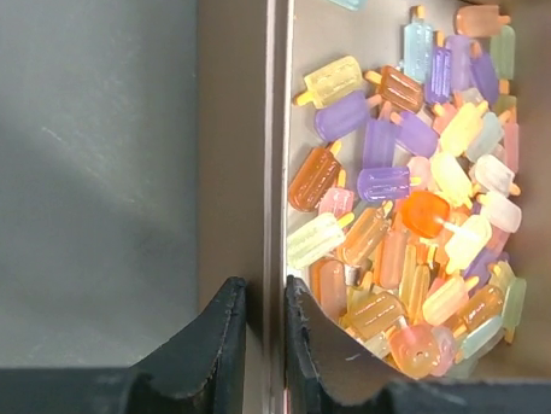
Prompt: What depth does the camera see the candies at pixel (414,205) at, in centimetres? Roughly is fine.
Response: 22 cm

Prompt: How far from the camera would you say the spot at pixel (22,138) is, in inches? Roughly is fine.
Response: 6 in

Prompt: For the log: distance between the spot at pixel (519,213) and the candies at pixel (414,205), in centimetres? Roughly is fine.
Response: 7 cm

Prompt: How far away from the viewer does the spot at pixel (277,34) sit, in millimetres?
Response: 127 mm

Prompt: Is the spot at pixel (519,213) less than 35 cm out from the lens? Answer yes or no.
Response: yes

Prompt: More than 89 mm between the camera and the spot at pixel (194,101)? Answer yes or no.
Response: yes

